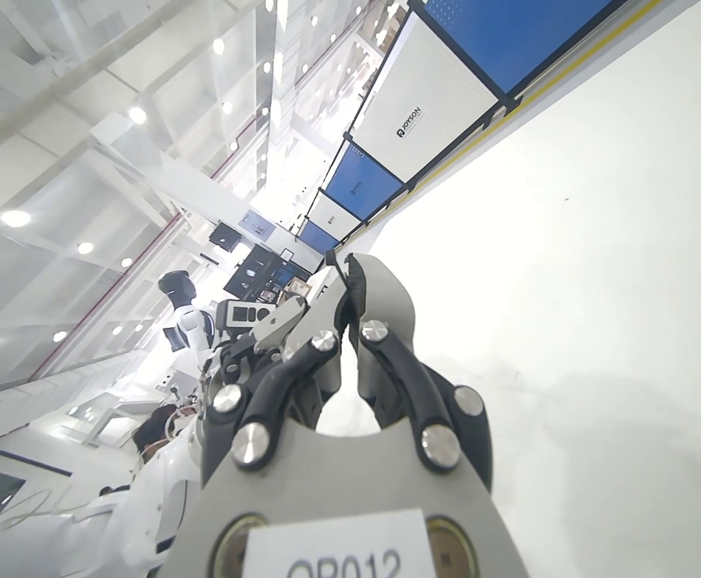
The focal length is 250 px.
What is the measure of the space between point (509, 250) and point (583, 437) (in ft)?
0.583

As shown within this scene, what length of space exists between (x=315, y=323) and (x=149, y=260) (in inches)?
220.18

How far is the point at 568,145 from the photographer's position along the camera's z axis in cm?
28.1

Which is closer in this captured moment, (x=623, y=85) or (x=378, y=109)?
(x=623, y=85)

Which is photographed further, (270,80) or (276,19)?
(270,80)

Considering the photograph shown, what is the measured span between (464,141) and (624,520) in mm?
2377

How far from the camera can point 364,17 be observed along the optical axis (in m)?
4.689

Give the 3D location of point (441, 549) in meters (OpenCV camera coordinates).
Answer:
(0.014, 0.053, 0.047)

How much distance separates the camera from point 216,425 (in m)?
0.065

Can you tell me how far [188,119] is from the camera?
138.42 inches

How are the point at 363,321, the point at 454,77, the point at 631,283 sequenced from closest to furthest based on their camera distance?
the point at 363,321, the point at 631,283, the point at 454,77

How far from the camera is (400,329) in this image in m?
0.097

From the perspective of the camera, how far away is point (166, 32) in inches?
109.15

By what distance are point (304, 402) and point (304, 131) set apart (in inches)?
235.07

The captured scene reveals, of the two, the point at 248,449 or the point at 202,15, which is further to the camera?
the point at 202,15

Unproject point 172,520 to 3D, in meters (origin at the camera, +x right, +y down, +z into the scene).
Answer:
(-0.177, 0.225, 0.219)

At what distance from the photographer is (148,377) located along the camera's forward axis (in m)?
4.363

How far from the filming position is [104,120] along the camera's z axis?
252.6 cm

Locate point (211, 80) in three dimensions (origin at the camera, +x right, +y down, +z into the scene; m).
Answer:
(-2.227, -2.729, 3.483)

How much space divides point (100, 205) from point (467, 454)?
5028 mm

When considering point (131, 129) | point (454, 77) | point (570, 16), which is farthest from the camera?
point (131, 129)

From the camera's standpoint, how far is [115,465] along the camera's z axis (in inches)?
137.80

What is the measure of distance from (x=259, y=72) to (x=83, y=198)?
10.300 feet
